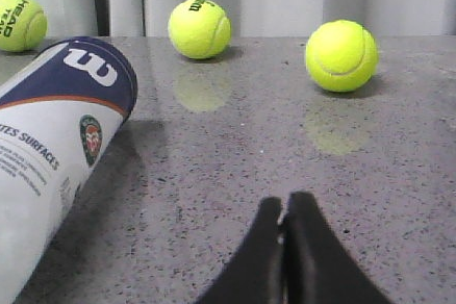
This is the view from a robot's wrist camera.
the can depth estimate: 24 cm
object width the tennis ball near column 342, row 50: 6 cm
